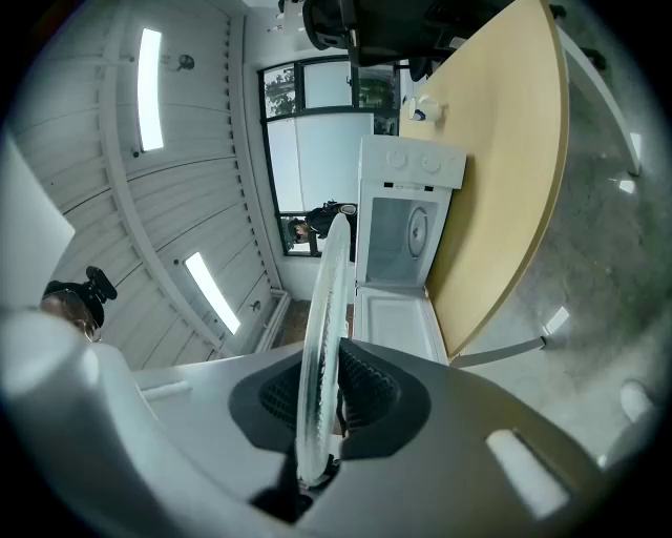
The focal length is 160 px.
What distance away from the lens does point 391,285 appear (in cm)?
50.0

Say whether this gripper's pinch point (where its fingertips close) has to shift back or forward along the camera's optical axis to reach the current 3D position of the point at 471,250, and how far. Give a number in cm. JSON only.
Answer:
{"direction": "forward", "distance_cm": 17.4}

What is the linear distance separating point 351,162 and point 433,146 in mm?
1989

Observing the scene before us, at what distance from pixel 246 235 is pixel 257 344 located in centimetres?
187.2

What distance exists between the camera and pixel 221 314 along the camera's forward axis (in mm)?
1545

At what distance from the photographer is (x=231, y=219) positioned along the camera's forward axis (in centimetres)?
193.2

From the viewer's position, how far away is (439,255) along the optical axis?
415mm

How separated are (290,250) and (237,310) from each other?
1377 mm

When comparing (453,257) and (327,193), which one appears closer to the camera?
(453,257)

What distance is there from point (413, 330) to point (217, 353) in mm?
2459

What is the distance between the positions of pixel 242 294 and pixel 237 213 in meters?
1.231

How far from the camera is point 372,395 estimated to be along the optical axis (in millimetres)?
70

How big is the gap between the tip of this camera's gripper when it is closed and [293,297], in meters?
3.491

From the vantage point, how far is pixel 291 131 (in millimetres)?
1750

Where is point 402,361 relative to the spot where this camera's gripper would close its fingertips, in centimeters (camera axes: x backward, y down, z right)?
(3.3, -0.2, 4.2)

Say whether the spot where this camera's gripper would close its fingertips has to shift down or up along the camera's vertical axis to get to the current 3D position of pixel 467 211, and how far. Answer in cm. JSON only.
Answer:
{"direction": "up", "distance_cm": 17.4}

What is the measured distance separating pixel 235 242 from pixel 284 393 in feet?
8.140

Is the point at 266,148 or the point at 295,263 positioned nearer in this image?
the point at 266,148

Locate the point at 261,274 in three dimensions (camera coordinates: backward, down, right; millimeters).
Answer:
(-2765, 171, -1364)

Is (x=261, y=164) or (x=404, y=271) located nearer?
(x=404, y=271)

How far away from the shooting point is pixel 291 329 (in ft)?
9.330

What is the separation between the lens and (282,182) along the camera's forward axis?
2.188 m

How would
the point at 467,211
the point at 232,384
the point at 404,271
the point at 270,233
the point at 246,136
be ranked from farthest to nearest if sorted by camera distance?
1. the point at 270,233
2. the point at 246,136
3. the point at 404,271
4. the point at 467,211
5. the point at 232,384

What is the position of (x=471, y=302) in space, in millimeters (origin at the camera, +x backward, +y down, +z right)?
(-274, 78, 291)

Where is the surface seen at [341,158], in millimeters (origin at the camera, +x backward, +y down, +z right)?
(-1866, -1423, 77)

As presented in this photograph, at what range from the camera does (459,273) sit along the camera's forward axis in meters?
0.325

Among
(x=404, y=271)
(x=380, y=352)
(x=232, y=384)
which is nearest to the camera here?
(x=232, y=384)
